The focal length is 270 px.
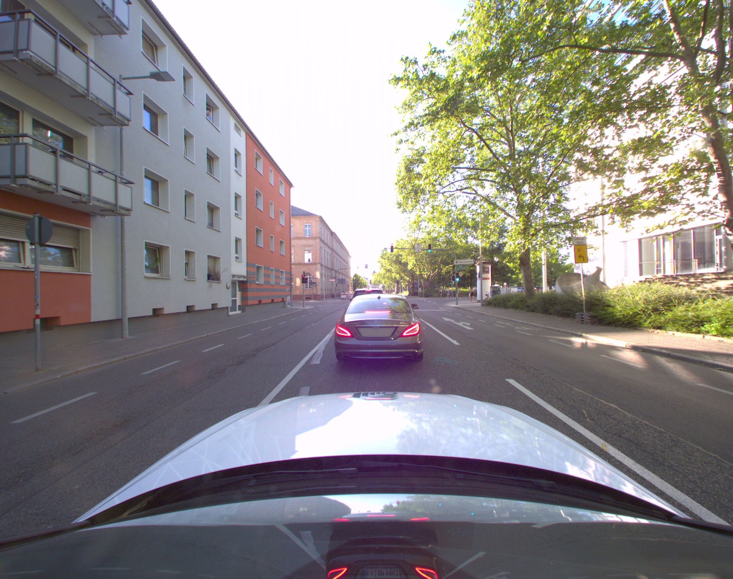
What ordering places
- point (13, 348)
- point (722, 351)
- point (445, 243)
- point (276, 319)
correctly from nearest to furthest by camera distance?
point (722, 351) < point (13, 348) < point (276, 319) < point (445, 243)

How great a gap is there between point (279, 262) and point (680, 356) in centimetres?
2402

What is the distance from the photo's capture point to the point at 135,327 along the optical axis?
32.5ft

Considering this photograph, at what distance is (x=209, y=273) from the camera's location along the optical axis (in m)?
14.3

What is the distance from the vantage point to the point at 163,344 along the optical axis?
8.34 m

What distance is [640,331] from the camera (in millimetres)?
8656

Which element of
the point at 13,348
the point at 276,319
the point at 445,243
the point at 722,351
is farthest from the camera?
the point at 445,243

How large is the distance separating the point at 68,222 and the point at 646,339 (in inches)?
642

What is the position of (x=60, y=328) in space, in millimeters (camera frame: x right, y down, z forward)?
(-8608, 1101, 7600)

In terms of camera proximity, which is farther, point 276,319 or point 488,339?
point 276,319

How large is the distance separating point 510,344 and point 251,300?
54.3ft

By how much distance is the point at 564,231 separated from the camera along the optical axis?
664 inches

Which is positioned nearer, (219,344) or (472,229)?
(219,344)

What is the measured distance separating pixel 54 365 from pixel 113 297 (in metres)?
3.66

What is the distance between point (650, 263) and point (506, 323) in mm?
19748

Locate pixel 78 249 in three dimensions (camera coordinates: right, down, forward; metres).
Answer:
(-8.80, -1.14, 8.25)

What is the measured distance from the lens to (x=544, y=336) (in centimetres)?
889

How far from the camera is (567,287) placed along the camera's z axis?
44.8 feet

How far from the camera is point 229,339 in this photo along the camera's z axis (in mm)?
9473

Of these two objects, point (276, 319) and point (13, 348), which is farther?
point (276, 319)

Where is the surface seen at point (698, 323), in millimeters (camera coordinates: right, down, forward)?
(8980, 949, 7527)

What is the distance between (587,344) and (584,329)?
8.51ft

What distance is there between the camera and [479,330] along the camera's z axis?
33.6 ft
